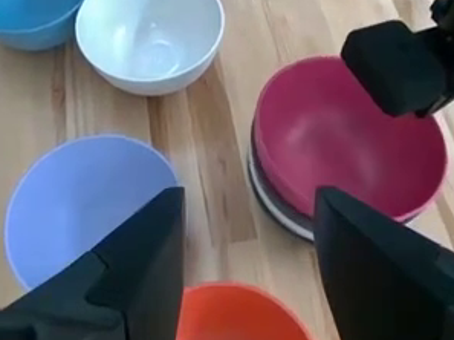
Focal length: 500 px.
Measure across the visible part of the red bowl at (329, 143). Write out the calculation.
Physical size ~ 15.4 cm
Opposite edges: (260, 96), (427, 204)
Size in pixels = sqrt((427 - 260)**2 + (204 - 96)**2) = 199 px
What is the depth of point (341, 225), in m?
0.086
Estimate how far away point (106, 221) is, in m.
0.445
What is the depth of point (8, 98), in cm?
54.8
